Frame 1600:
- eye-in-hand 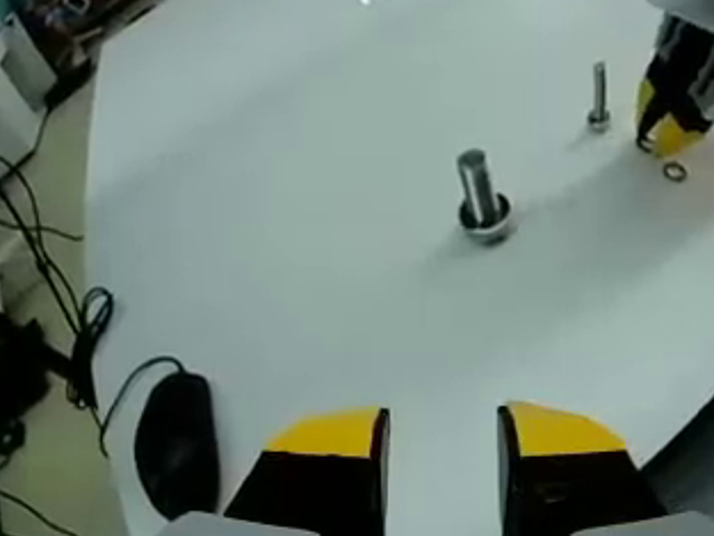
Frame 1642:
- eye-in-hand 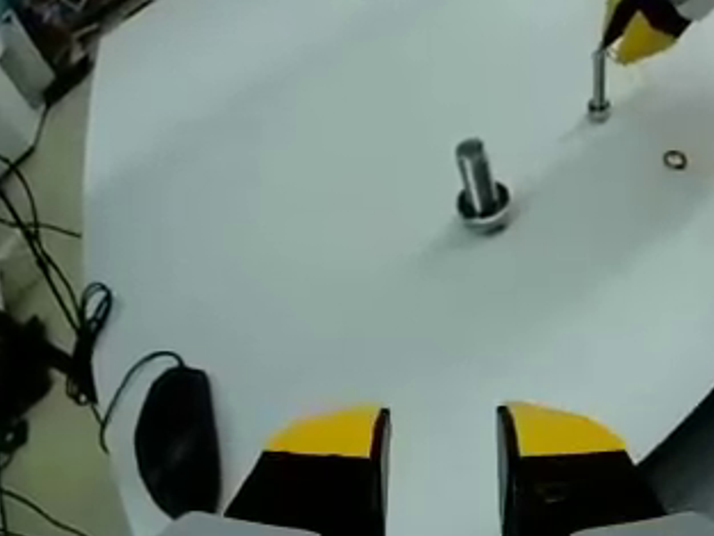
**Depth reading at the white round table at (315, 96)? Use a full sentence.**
As far as I can tell, the white round table at (315, 96) is 47.2 cm from the camera.

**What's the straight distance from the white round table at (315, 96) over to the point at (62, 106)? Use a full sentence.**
From the white round table at (315, 96) to the point at (62, 106) it is 347.0 cm.

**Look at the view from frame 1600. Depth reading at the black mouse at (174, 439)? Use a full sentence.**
The black mouse at (174, 439) is at a depth of 29.2 cm.

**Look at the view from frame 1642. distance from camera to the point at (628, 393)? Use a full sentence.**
Relative to the camera, the point at (628, 393) sits at a depth of 23.1 cm.

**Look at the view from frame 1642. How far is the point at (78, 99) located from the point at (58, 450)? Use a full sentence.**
The distance from the point at (78, 99) to the point at (58, 450) is 252.8 cm.

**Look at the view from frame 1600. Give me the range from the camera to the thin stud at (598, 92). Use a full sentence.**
The camera depth at the thin stud at (598, 92) is 31.3 cm.

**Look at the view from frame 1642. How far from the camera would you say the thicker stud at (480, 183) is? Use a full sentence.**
The depth of the thicker stud at (480, 183) is 28.5 cm.

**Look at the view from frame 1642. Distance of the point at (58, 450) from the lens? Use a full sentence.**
The camera depth at the point at (58, 450) is 139.6 cm.

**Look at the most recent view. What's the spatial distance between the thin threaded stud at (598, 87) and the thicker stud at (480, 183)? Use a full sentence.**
The thin threaded stud at (598, 87) and the thicker stud at (480, 183) sit about 13.9 cm from each other.

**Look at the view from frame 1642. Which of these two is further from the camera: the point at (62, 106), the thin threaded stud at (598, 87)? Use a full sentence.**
Of the two, the point at (62, 106) and the thin threaded stud at (598, 87), the farther is the point at (62, 106).

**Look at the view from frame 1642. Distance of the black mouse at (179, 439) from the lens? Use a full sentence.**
The black mouse at (179, 439) lies at roughly 28.9 cm from the camera.

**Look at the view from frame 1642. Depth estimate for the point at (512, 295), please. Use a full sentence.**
From the lens, the point at (512, 295) is about 28.8 cm away.

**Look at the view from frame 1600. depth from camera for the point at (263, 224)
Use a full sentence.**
The camera is separated from the point at (263, 224) by 40.8 cm.

